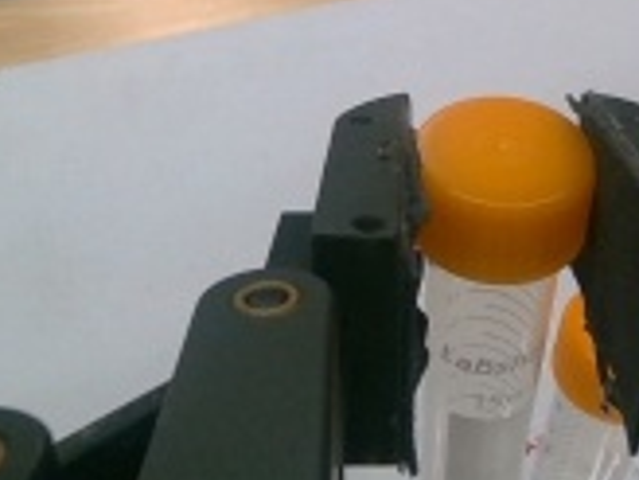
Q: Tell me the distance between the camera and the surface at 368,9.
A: 42.9 cm
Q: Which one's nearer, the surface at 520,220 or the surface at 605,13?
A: The surface at 520,220
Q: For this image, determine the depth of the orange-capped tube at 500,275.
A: 10.0 cm
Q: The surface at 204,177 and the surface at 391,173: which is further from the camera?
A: The surface at 204,177
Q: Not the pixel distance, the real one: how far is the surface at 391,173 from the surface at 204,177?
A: 25.1 cm
